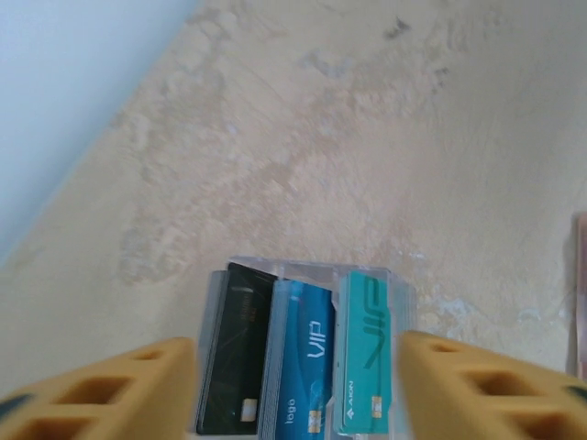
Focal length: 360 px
Question: How distant is the surface at (71, 388) from the surface at (320, 329)? (Unit: mm) Reply in plain English.
Answer: About 164 mm, straight-line.

Question: By what amount is the surface at (291, 20) deeper than the surface at (357, 320)? (Unit: mm) Reply in plain English.
Answer: About 201 mm further away.

Question: How far is the surface at (560, 161) from me, looking through this camera? (Unit: mm) Reply in plain English.
Answer: 269 mm, roughly.

Question: Depth of the surface at (328, 342) from the viewer? (Unit: mm) Reply in plain English.
Answer: That's 217 mm.

Question: Looking at this photo, what's the depth of the surface at (71, 388)? (Unit: mm) Reply in plain English.
Answer: It's about 68 mm away.

